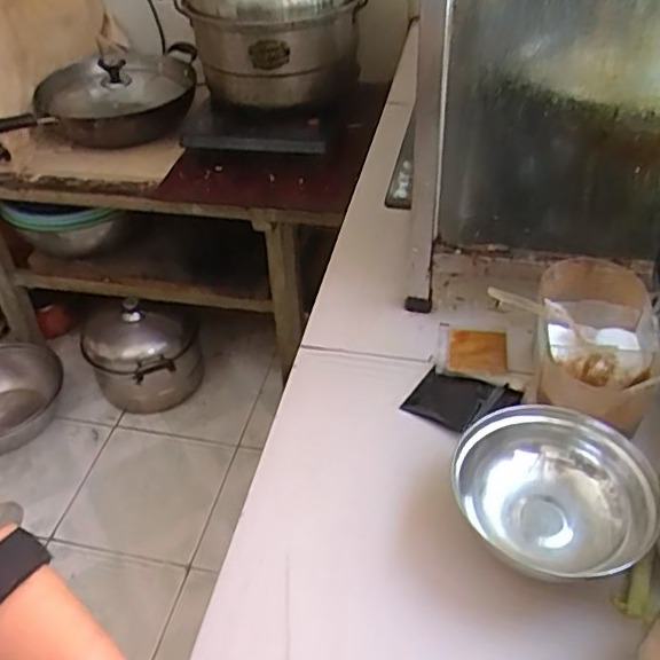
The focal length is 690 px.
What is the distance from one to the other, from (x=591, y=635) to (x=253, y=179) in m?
0.934

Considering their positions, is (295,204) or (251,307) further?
(251,307)

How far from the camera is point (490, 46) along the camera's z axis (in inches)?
26.75

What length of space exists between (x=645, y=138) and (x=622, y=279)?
0.131 m

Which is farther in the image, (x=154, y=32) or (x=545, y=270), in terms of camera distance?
(x=154, y=32)

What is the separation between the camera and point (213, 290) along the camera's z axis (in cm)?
145.7

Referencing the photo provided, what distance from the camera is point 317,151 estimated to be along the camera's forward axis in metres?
1.171

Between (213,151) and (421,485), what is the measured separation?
0.850 m

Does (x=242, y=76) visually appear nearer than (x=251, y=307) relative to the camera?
Yes

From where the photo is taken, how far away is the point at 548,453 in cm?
53.6

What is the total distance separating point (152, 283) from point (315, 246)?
1.369 ft

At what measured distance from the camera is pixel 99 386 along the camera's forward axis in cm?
161.1

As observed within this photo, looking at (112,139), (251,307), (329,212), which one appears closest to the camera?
(329,212)

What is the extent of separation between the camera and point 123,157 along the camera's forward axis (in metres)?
1.293

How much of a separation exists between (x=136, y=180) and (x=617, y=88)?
93.8 cm

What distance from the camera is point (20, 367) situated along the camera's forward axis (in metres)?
1.612

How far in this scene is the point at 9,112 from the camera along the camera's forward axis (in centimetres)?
123.2

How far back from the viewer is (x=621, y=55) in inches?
20.92

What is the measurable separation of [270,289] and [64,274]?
49.4cm

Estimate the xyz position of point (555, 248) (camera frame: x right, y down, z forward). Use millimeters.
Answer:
(212, -77, 645)

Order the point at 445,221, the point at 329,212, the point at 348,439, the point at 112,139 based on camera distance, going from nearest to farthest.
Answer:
the point at 348,439 < the point at 445,221 < the point at 329,212 < the point at 112,139

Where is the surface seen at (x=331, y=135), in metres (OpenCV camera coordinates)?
(0.003, -0.346, 1.222)

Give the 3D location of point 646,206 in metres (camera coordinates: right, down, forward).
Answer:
(0.265, -0.103, 0.574)
